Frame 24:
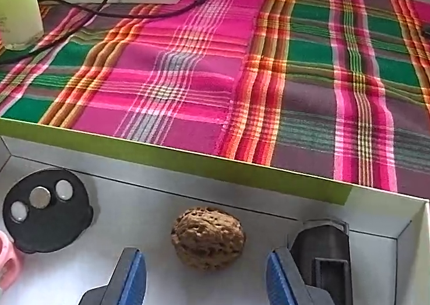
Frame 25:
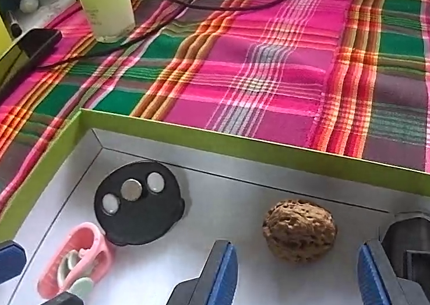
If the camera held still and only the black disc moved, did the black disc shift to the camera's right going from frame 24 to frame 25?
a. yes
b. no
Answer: a. yes
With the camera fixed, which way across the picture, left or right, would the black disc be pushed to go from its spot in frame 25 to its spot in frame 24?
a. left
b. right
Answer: a. left
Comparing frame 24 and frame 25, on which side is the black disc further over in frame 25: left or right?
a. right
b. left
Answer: a. right
